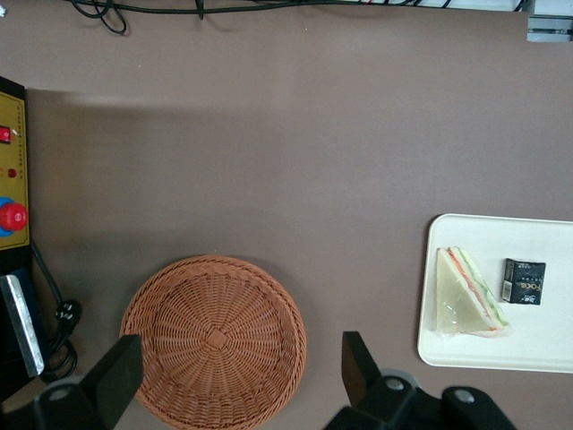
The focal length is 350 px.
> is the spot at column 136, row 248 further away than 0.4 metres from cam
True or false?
true
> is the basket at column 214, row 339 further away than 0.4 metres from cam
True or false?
true
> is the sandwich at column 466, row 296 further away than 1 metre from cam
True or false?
false
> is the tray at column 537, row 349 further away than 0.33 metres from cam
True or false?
true
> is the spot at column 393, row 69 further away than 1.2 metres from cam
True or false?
false
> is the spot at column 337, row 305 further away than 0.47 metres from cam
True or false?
true
